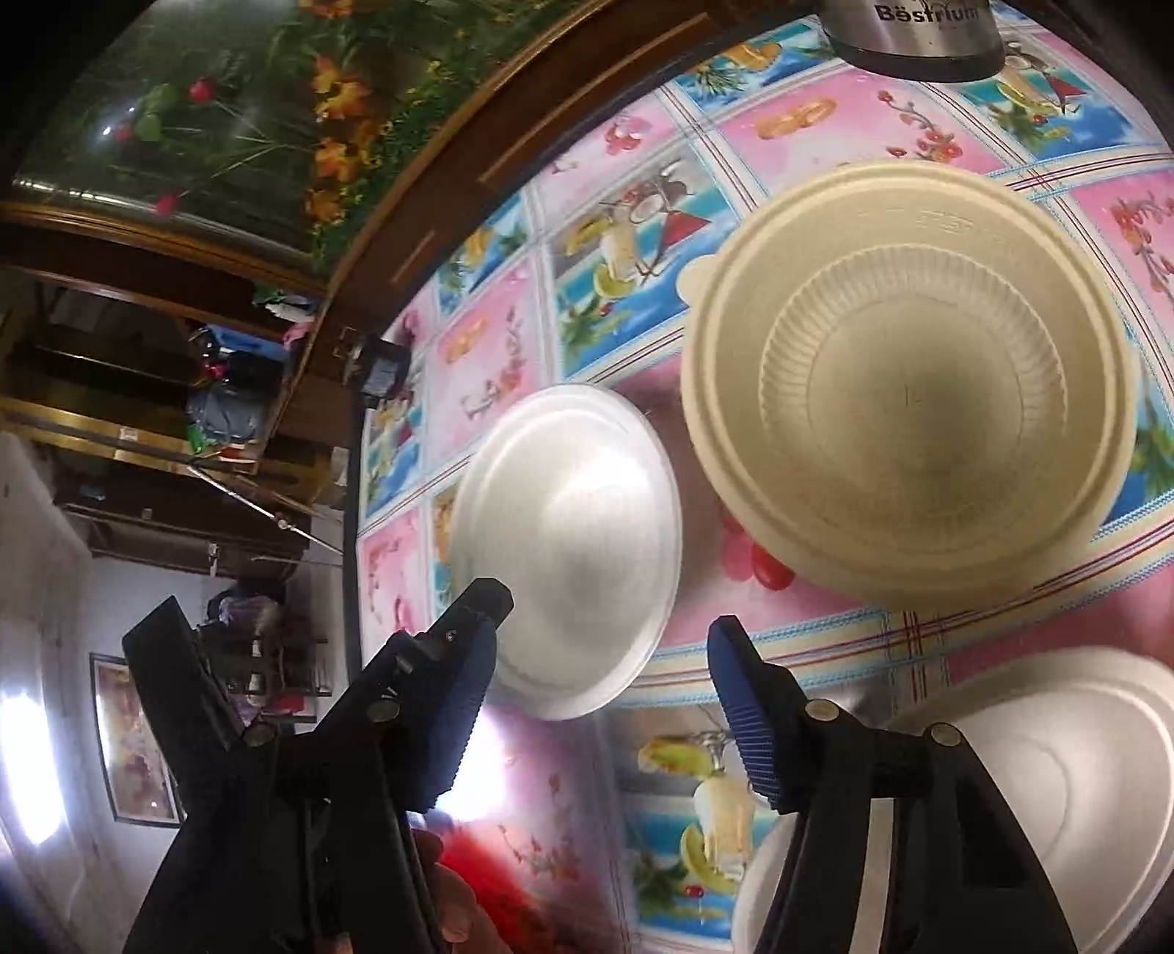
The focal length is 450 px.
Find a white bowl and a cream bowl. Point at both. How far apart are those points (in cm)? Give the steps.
White bowl: at (565, 550), depth ≈ 22.1 cm
Cream bowl: at (910, 381), depth ≈ 12.9 cm
Offset across the image ≈ 14.3 cm
Depth offset = 22.1 - 12.9 = 9.2 cm
Straight-line distance = √(offset across the image² + depth offset²) = √(14.3² + 9.2²) = 17.0 cm
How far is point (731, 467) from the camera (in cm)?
12.5
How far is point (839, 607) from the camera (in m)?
0.136
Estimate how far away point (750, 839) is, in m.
0.136
